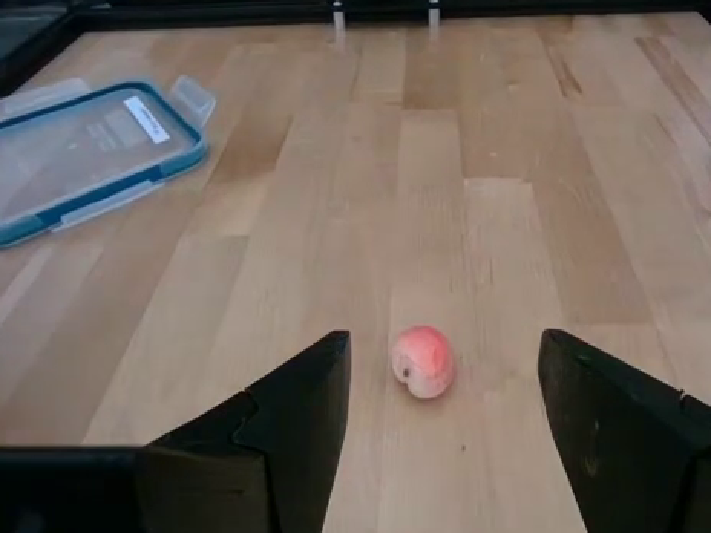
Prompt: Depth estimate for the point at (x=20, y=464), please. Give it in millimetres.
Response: 38

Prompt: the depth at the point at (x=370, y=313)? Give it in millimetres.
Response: 274

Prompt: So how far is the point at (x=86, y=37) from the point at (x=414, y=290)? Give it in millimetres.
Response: 544

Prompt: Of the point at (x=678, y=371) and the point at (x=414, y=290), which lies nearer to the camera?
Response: point at (x=678, y=371)

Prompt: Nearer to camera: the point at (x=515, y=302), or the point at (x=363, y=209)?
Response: point at (x=515, y=302)

